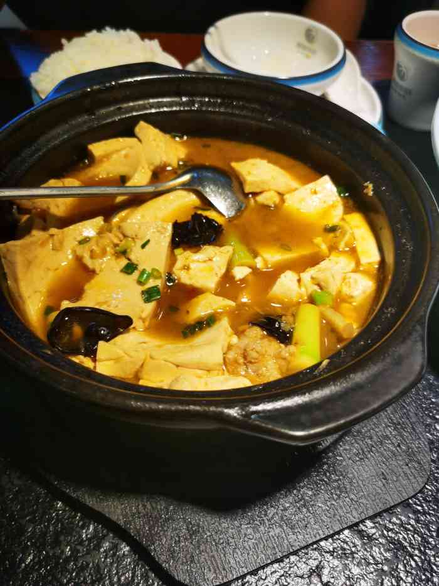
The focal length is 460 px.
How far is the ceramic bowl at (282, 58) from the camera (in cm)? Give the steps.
Opposite edges: (205, 33), (345, 63)
Physical size ≈ 12.6 cm
Size in the image = √((345 - 205)² + (63 - 33)²) = 143 px
Depth = focal length × physical size / size in the image = 460 × 12.6 / 143 = 40.5 cm
